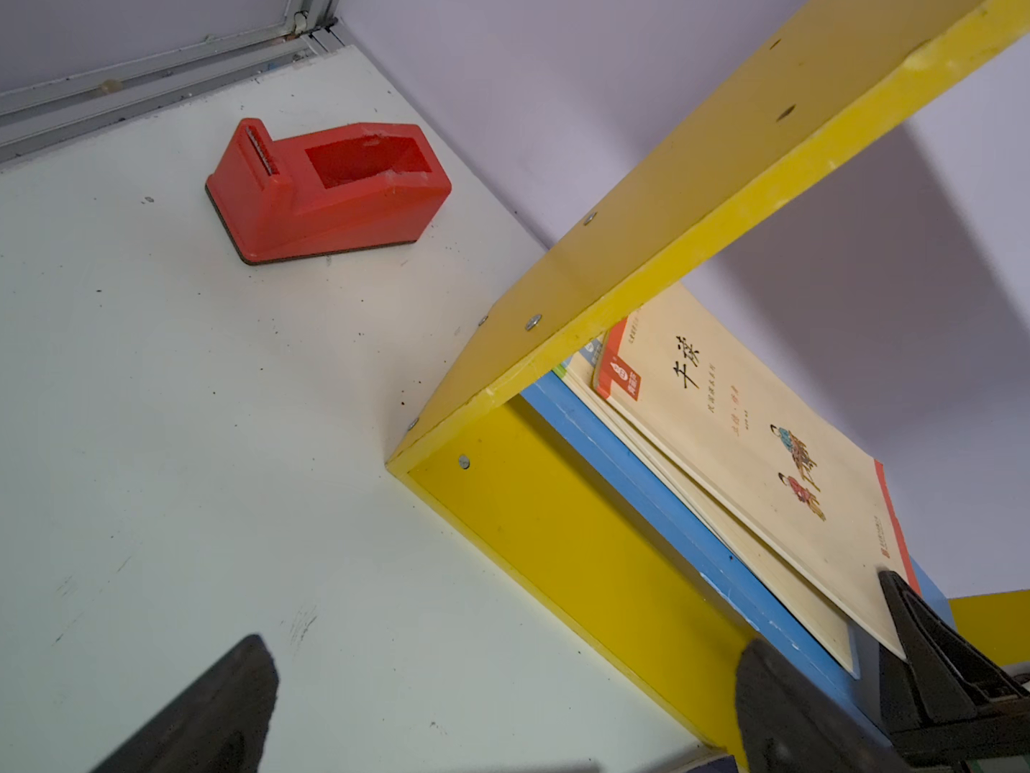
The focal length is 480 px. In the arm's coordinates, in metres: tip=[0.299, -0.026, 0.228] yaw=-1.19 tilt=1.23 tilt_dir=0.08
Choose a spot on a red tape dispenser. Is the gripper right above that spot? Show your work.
Red tape dispenser: at (345, 188)
Going straight down, the gripper lands at: (218, 727)
Gap right in the picture ≈ -0.034 m (measured parallel to the ground, though from here the point appears right of the landing spot)
Gap up in the picture ≈ 0.272 m
Picture right, in the arm's axes = (cos(yaw), sin(yaw)) = (cos(-1.19), sin(-1.19)) = (0.372, -0.928)
Picture up, in the arm's axes = (-sin(yaw), cos(yaw)) = (0.928, 0.372)
Move = gap right × picture right + gap up × picture up = -0.034 × (0.372, -0.928) + 0.272 × (0.928, 0.372) = (0.240, 0.133) m
New position = tip + move = (0.299, -0.026) + (0.240, 0.133) = (0.539, 0.107) m
Length of the move = √(0.240² + 0.133²) = 0.274 m
Lined up (within 0.02 m)? 0.274 ≥ 0.02, so no
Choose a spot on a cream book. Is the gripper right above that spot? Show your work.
Cream book: at (695, 392)
Going straight down, the gripper lands at: (218, 727)
Gap right in the picture ≈ 0.177 m
Gap up in the picture ≈ 0.161 m
Picture right, in the arm's axes = (cos(yaw), sin(yaw)) = (cos(-1.19), sin(-1.19)) = (0.372, -0.928)
Picture up, in the arm's axes = (-sin(yaw), cos(yaw)) = (0.928, 0.372)
Move = gap right × picture right + gap up × picture up = 0.177 × (0.372, -0.928) + 0.161 × (0.928, 0.372) = (0.215, -0.104) m
New position = tip + move = (0.299, -0.026) + (0.215, -0.104) = (0.514, -0.130) m
Length of the move = √(0.215² + (-0.104)²) = 0.239 m
Lined up (within 0.02 m)? 0.239 ≥ 0.02, so no
